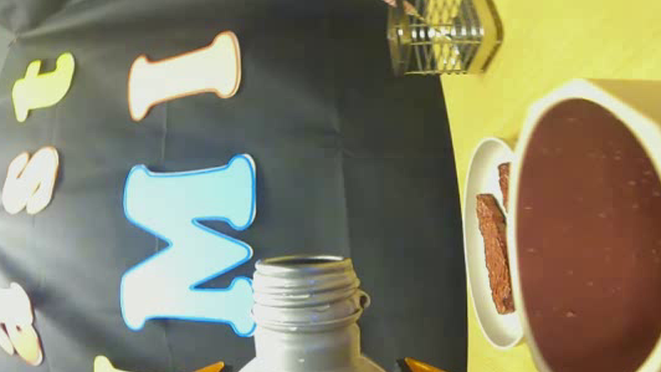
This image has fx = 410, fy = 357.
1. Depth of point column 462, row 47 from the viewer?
about 40.0 cm
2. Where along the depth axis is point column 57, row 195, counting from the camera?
about 79.4 cm
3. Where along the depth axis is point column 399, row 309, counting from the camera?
about 60.7 cm
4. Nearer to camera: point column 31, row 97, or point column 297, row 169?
point column 297, row 169
